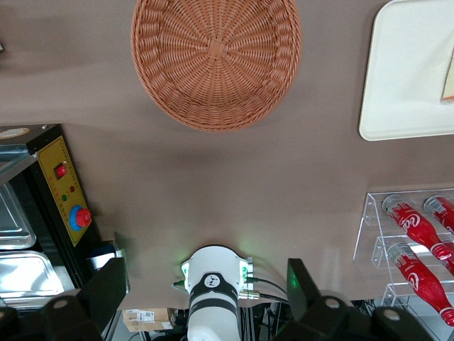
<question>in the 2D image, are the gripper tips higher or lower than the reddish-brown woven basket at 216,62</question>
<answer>Lower</answer>
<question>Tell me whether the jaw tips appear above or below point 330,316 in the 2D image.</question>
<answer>Above</answer>
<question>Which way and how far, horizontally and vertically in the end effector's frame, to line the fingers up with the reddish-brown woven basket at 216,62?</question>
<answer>Left by 0.9 cm; up by 20.1 cm</answer>
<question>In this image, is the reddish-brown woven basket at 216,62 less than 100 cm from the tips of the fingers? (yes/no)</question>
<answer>Yes</answer>
